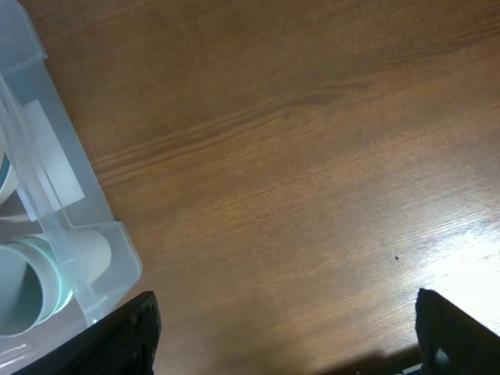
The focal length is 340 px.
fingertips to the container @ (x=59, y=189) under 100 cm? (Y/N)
Y

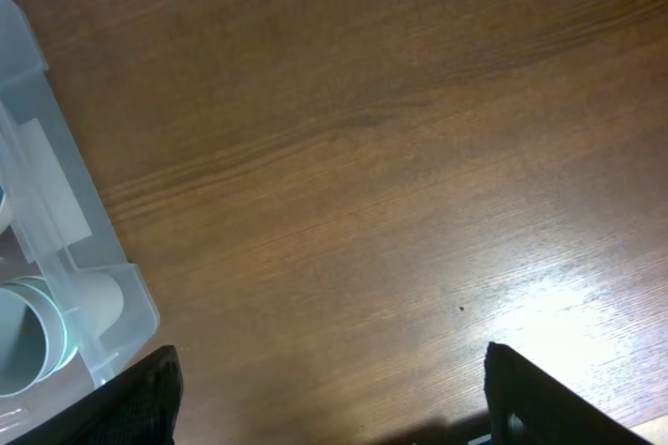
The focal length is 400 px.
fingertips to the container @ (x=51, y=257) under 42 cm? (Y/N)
Y

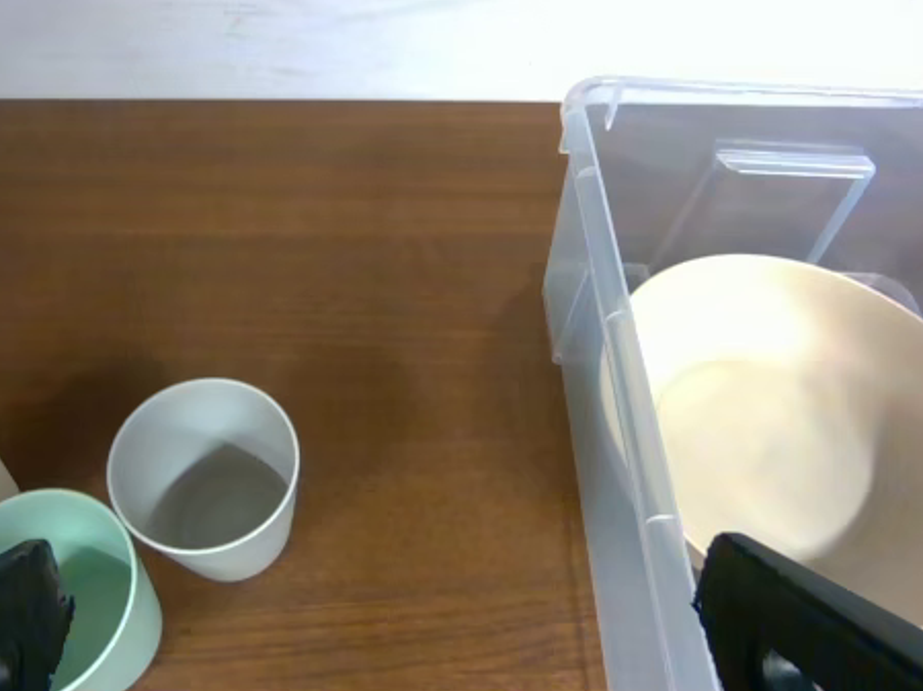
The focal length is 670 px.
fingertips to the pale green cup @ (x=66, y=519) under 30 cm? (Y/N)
Y

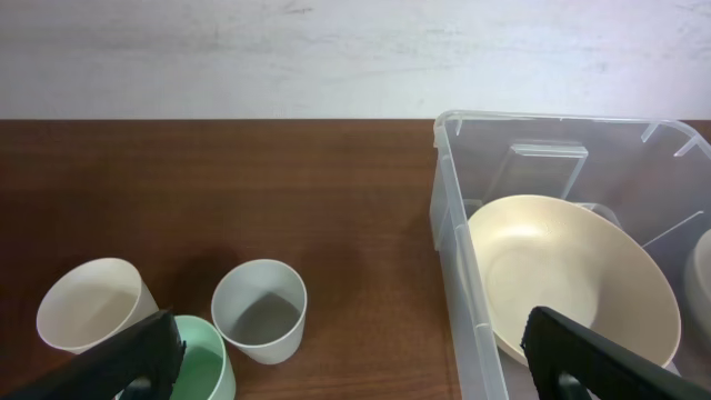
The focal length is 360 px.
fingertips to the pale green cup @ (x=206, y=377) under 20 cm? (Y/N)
N

